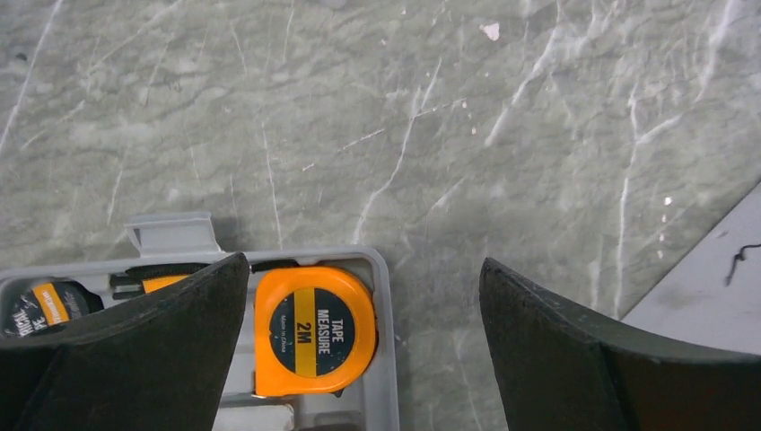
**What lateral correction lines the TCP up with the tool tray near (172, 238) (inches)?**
Estimate: 3.7in left.

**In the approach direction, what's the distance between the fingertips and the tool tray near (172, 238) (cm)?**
Approximately 2.8cm.

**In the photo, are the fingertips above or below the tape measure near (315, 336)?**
The fingertips appear above the tape measure near (315, 336) in the photo.

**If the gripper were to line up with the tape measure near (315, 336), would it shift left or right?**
Left, that's it.

